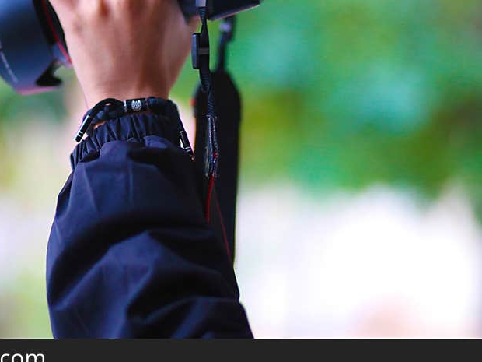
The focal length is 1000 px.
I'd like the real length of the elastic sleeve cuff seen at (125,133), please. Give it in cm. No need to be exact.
about 7 cm
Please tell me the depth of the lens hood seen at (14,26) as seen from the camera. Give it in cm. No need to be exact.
about 79 cm
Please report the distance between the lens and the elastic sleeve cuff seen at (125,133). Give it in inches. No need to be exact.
about 26 in
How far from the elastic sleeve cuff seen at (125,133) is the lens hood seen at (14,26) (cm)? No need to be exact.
about 18 cm
